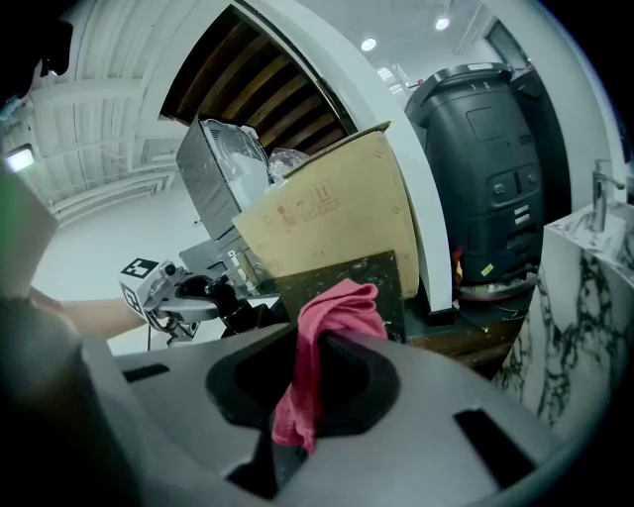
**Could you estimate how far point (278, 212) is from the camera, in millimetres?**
393

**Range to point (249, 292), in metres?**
0.545

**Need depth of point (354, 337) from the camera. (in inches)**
3.4

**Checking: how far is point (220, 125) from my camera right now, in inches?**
31.1

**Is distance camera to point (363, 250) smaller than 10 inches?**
no

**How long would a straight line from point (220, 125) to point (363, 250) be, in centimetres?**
126.9

